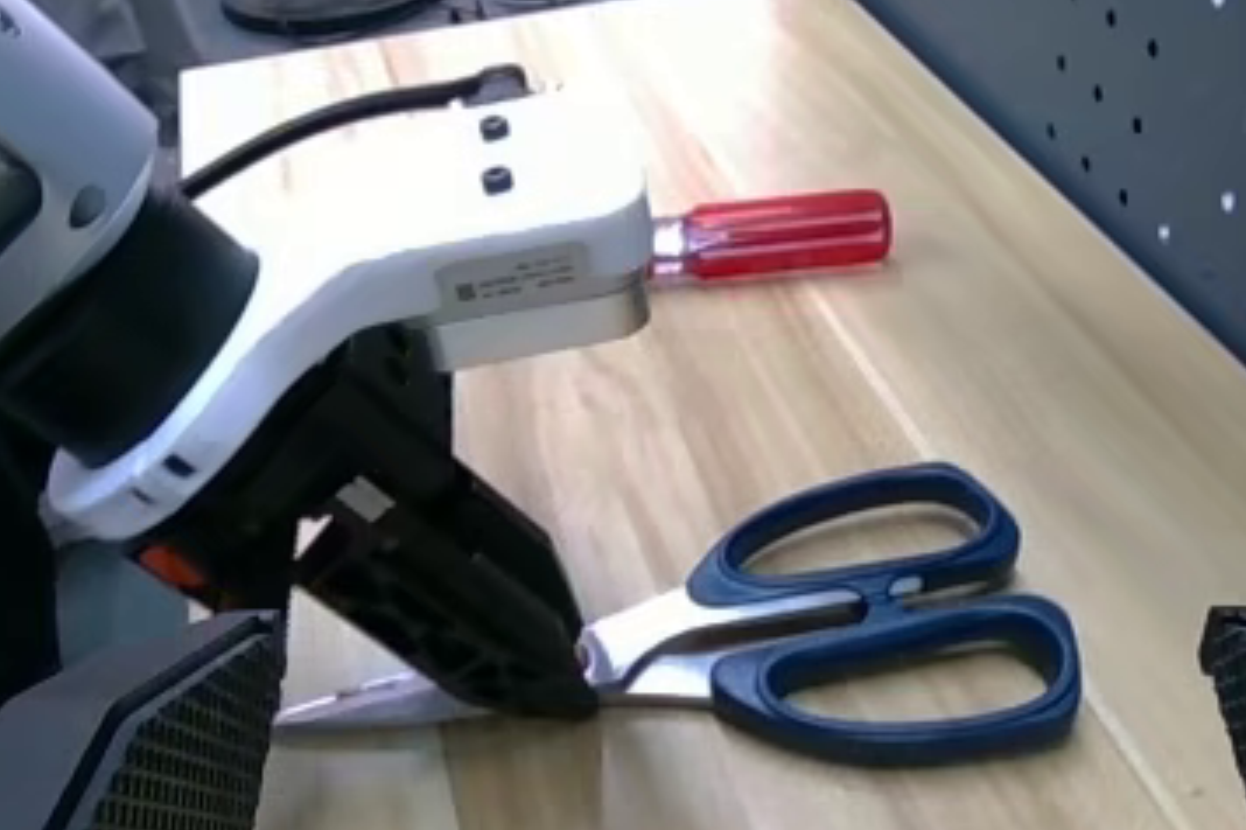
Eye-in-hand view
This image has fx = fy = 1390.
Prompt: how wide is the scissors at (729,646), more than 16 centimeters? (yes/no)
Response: no

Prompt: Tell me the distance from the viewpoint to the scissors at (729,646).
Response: roughly 31.6 centimeters

